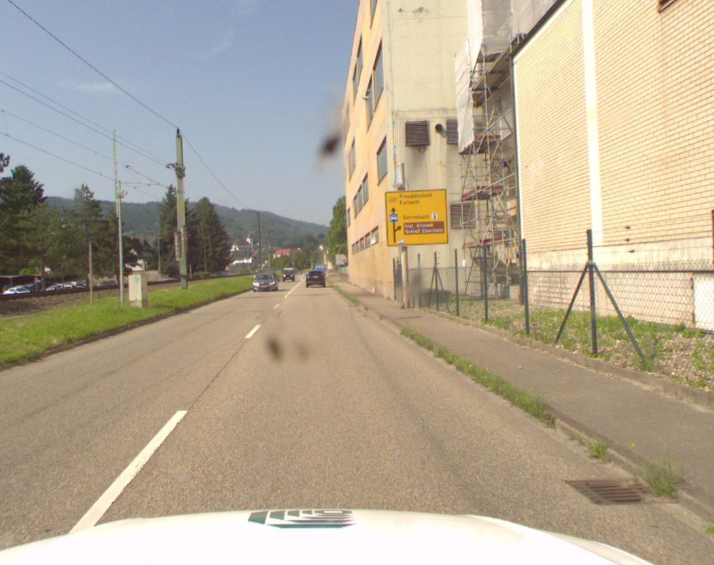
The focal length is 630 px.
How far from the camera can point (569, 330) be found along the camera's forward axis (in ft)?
39.5

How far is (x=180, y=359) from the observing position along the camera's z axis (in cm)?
1150

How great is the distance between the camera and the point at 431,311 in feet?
67.4

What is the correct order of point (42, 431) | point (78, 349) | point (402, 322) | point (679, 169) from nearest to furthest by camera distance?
point (42, 431), point (679, 169), point (78, 349), point (402, 322)

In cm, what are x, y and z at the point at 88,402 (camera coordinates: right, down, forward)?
(-339, 148, 765)

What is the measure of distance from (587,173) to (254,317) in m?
12.2

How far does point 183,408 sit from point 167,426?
92cm

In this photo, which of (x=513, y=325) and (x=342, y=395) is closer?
(x=342, y=395)

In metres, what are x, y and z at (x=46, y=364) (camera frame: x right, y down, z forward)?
(-5.71, 1.49, 11.05)

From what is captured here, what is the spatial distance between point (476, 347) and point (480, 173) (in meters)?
18.1

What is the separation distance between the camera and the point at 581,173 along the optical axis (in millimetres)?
14320

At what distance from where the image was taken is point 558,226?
15.8 m

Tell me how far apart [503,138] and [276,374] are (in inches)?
717

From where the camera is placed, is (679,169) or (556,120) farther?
(556,120)

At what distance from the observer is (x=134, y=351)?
509 inches

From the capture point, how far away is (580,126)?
1419cm

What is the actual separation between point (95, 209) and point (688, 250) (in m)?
67.1

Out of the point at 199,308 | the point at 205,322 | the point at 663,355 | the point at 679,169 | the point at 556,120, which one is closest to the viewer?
the point at 663,355

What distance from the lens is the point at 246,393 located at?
8.32m

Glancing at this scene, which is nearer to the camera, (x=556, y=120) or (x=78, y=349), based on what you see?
(x=78, y=349)

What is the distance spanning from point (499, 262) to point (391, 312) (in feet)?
27.2

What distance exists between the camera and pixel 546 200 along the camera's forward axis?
16.5 meters

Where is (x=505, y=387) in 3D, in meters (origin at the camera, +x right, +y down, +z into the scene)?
(1.72, 1.24, 7.86)
